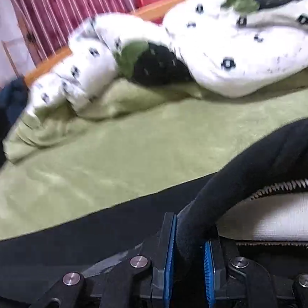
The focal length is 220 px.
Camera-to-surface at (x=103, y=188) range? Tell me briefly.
Looks like 341 mm.
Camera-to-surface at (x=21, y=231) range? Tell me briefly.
Looks like 353 mm.
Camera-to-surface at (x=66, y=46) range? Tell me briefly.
Looks like 1957 mm.
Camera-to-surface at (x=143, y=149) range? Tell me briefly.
Looks like 384 mm.
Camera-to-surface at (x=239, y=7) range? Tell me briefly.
Looks like 373 mm.
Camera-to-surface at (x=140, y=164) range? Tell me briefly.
Looks like 350 mm.
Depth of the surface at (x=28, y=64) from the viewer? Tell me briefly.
I'd estimate 2092 mm.
